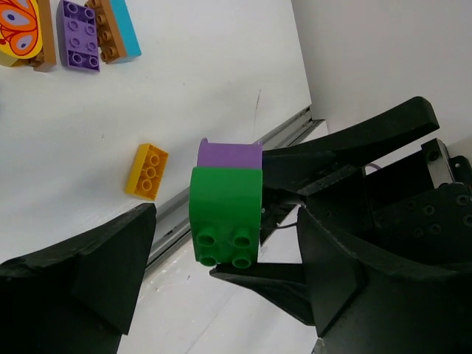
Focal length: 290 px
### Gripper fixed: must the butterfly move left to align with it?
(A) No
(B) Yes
A

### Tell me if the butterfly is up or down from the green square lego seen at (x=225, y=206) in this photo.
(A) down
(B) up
B

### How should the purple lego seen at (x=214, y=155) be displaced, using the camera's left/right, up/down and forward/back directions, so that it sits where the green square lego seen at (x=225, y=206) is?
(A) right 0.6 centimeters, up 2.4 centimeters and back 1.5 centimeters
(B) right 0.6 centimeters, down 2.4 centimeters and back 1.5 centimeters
B

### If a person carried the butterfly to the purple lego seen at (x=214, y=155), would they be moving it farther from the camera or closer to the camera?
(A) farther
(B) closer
B

